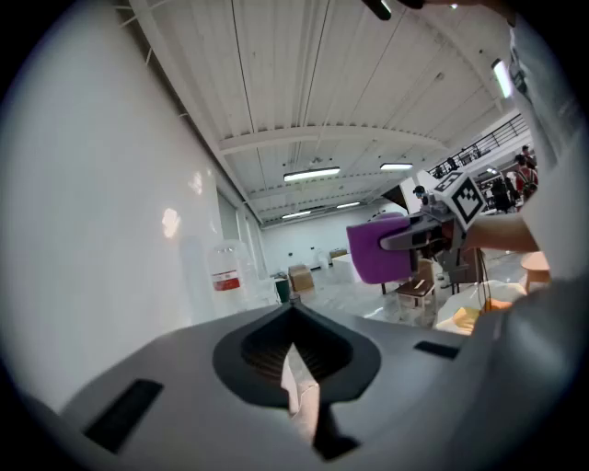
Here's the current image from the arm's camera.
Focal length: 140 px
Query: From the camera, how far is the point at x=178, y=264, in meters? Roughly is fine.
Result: 0.77 m
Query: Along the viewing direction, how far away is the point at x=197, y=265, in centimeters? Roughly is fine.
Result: 100 cm
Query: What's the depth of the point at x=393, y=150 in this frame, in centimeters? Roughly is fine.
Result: 263 cm
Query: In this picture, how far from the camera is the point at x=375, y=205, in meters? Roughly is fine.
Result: 5.04 m
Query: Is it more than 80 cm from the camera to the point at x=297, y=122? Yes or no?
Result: yes
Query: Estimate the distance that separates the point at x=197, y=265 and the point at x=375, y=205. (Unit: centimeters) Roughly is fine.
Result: 594 cm
